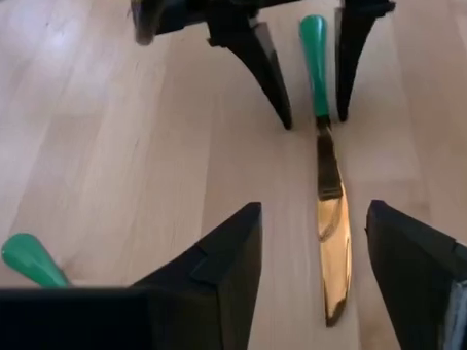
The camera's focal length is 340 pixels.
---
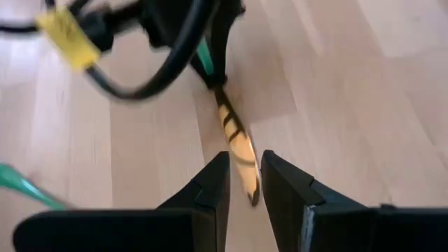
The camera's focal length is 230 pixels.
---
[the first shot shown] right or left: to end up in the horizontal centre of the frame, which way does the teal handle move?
Left
